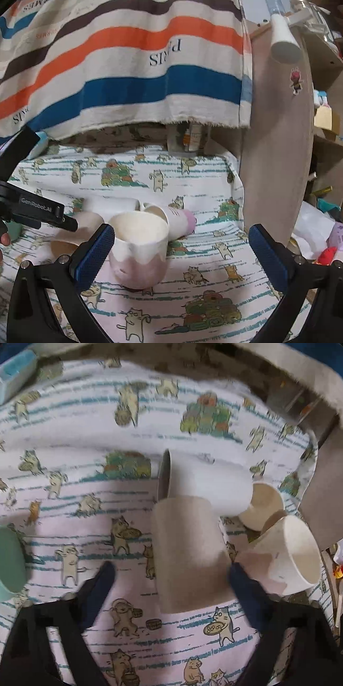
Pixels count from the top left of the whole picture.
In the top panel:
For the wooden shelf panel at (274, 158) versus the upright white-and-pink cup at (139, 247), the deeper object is the wooden shelf panel.
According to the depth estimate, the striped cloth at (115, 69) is 28.6 cm from the camera.
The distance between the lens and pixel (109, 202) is 29.8 cm.
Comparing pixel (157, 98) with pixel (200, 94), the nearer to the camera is pixel (200, 94).
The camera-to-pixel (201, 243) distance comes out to 30.4 cm.
